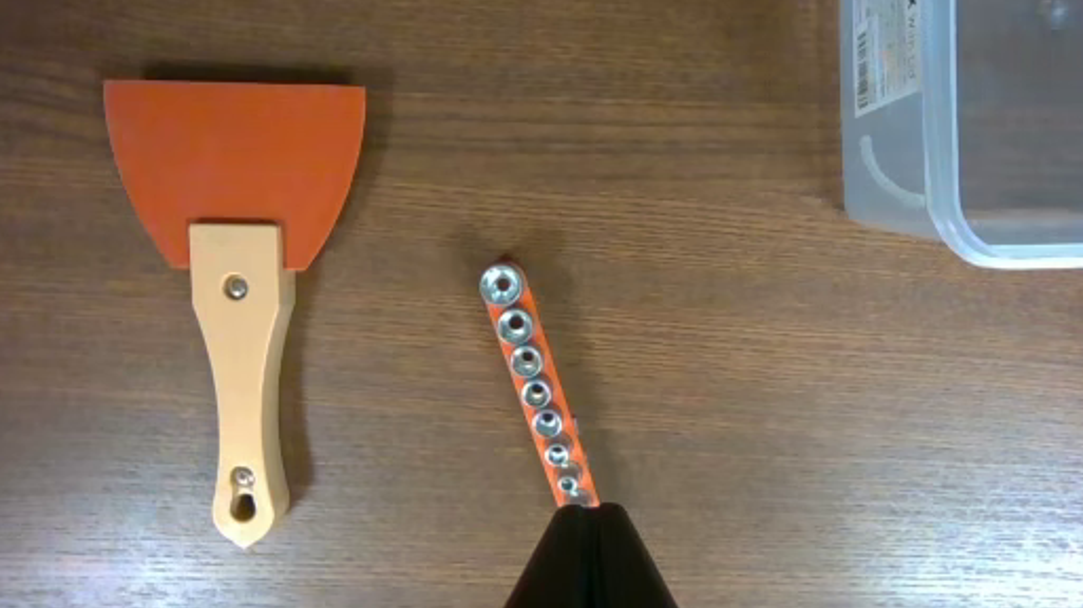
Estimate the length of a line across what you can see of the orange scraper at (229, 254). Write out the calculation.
True size ≈ 17.5 cm
Edges: (223, 532), (234, 85)
Apparent size = sqrt((234 - 223)^2 + (532 - 85)^2) = 447 px
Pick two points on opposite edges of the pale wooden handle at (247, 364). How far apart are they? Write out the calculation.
True size ≈ 12.5 cm
Edges: (238, 223), (259, 537)
Apparent size = sqrt((259 - 238)^2 + (537 - 223)^2) = 315 px
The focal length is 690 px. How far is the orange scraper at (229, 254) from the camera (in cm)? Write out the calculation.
Depth = focal length * true size / apparent size = 690 * 17.5 / 447 = 27.0 cm
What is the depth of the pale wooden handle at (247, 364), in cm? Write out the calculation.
Depth = focal length * true size / apparent size = 690 * 12.5 / 315 = 27.4 cm
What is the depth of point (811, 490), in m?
0.291
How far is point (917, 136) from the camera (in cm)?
19.3
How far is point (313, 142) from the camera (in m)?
0.259
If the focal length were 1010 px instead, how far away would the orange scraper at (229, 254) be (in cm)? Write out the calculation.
Depth = focal length * true size / apparent size = 1010 * 17.5 / 447 = 39.5 cm
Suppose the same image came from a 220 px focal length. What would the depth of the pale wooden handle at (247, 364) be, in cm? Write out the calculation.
Depth = focal length * true size / apparent size = 220 * 12.5 / 315 = 8.7 cm
